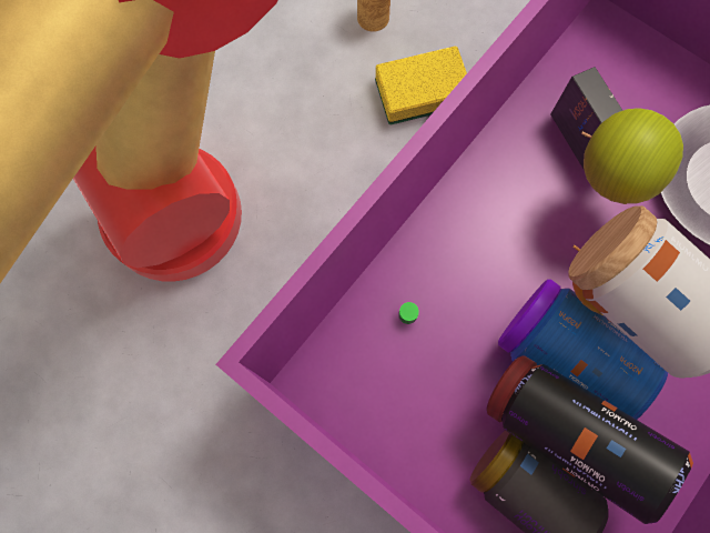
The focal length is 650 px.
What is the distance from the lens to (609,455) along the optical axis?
490 millimetres

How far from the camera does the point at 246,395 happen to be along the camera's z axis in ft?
2.077

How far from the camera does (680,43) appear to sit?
72.6 cm

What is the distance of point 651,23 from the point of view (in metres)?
0.731

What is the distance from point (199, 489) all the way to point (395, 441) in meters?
0.191

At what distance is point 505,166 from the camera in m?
0.692

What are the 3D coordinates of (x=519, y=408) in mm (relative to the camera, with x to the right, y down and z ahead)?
(134, 115, 525)

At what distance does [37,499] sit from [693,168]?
738 mm

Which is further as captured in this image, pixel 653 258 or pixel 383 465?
pixel 383 465

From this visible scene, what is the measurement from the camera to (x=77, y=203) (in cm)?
68.9

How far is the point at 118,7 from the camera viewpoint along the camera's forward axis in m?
0.323

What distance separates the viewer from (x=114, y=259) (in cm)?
67.2

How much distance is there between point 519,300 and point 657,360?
183 millimetres

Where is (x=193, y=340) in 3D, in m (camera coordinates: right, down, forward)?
(-0.162, 0.074, 0.648)

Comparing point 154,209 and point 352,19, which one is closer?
point 154,209

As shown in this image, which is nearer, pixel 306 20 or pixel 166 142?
pixel 166 142

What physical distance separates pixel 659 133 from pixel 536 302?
17.2 cm
